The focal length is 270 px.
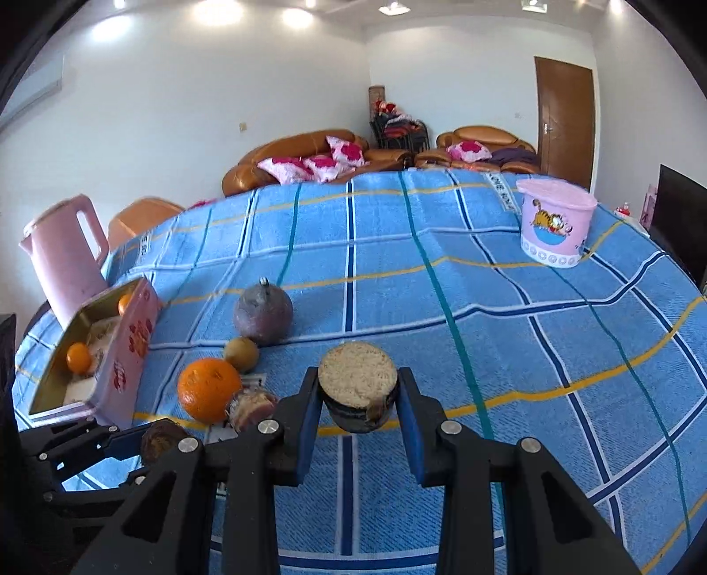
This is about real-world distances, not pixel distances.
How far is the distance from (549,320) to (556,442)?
11.1 cm

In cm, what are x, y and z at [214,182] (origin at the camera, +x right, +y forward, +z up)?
(-134.3, 213.9, 116.0)

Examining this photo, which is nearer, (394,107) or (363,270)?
(363,270)

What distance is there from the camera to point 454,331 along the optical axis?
189 mm

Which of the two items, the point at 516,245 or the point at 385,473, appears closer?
the point at 385,473

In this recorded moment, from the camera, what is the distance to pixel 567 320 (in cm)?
18.3

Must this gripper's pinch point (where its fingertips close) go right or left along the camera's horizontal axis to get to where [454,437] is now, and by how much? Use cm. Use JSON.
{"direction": "right", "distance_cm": 2.9}

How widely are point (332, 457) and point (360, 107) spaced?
4.36 metres

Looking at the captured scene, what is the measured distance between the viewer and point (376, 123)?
3273 millimetres

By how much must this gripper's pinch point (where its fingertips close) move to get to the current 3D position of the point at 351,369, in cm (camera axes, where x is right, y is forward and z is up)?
(-0.3, -2.1, 1.0)

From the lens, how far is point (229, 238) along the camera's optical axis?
362 millimetres

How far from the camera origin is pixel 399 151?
3040mm

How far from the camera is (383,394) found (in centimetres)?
10.1

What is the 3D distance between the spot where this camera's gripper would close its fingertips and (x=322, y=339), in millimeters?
85

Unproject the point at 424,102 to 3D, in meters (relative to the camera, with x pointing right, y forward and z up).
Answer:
(1.007, 3.112, 2.984)

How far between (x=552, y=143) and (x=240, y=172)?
388.8cm

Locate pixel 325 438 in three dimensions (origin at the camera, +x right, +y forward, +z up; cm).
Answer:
(-1.8, 14.5, -7.8)

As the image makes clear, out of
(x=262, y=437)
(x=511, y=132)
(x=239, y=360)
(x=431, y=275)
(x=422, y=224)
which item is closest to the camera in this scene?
(x=262, y=437)

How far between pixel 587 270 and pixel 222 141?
2819 millimetres

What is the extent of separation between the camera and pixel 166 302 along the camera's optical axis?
0.29 m

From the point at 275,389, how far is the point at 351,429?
8.6 centimetres

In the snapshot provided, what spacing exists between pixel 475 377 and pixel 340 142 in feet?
10.56

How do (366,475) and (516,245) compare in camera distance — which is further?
(516,245)

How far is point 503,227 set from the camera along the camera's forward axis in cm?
31.7

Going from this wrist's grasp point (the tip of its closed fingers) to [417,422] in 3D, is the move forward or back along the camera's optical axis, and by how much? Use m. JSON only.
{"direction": "back", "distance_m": 0.048}

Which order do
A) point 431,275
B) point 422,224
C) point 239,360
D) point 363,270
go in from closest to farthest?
point 239,360 → point 431,275 → point 363,270 → point 422,224

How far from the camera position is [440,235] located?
0.31 m
